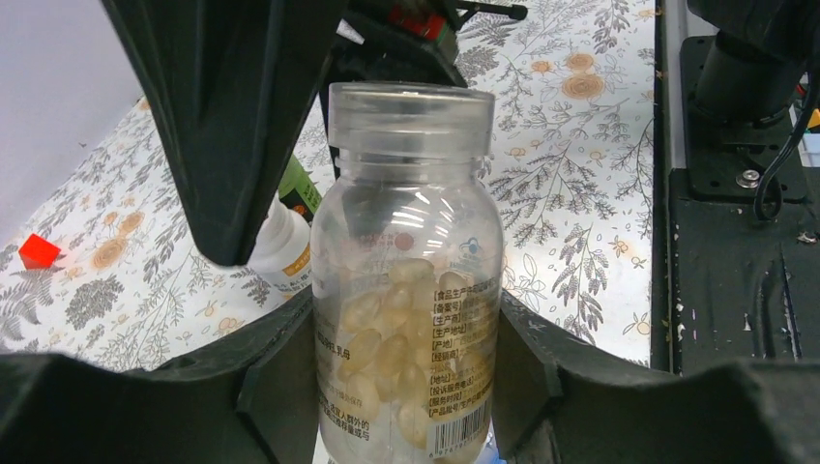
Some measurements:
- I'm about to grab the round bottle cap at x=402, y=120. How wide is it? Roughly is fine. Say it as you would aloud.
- fourteen millimetres
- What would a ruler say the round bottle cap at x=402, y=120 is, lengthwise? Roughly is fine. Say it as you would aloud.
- thirty-seven millimetres
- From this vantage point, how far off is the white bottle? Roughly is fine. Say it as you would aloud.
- two hundred seventy-five millimetres
